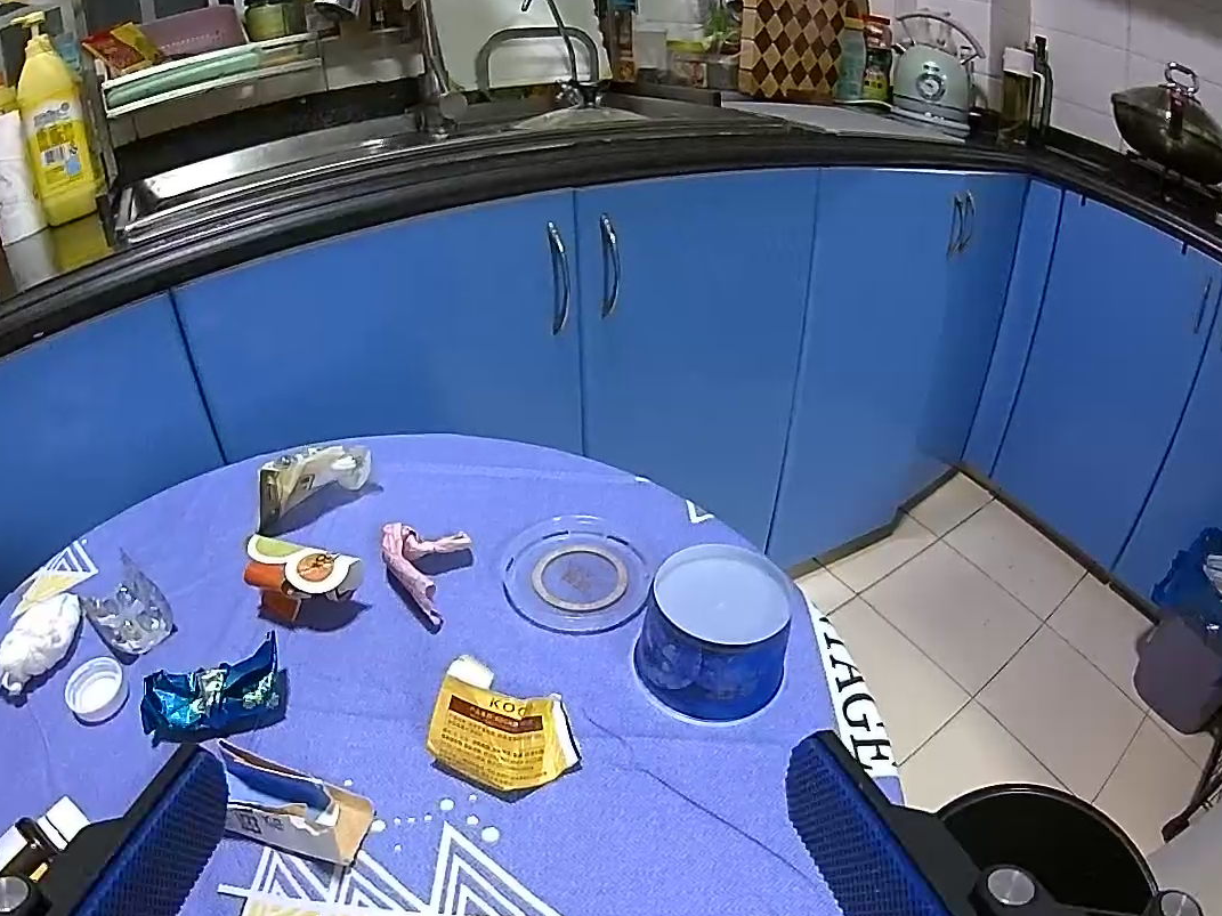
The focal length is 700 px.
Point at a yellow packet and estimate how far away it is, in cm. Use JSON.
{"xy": [503, 745], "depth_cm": 29.5}
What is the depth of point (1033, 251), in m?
1.005
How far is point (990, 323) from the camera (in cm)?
111.7
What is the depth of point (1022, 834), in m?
0.341
